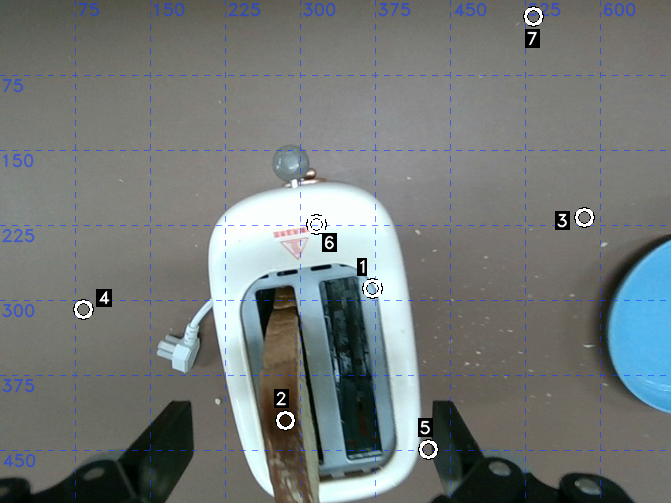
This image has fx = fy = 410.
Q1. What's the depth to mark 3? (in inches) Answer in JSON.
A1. {"value_in": 16}

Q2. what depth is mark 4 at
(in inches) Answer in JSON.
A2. {"value_in": 17}

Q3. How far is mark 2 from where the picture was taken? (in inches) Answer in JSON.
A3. {"value_in": 8}

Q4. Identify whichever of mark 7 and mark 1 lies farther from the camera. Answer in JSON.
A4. {"value": "mark 7"}

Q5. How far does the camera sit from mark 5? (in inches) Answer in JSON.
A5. {"value_in": 18}

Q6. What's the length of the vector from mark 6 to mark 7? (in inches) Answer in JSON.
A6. {"value_in": 13}

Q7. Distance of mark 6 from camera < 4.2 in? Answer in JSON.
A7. {"value": false}

